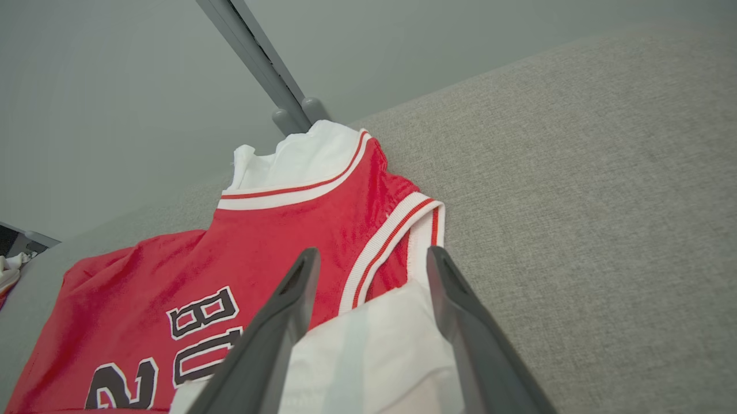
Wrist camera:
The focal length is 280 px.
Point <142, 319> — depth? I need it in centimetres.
Approximately 21.6 centimeters.
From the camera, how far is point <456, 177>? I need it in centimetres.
The camera is 20.2 centimeters from point <456, 177>.
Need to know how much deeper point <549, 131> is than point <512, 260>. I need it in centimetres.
Point <549, 131> is 4.6 centimeters farther back.
